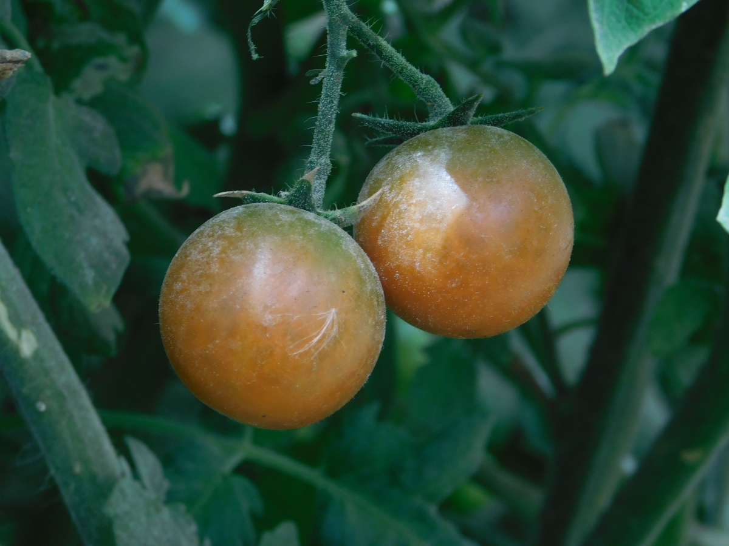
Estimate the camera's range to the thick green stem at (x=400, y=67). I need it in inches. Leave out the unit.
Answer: 6.1
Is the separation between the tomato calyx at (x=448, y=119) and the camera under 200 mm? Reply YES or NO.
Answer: YES
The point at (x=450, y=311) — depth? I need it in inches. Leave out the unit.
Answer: 6.0
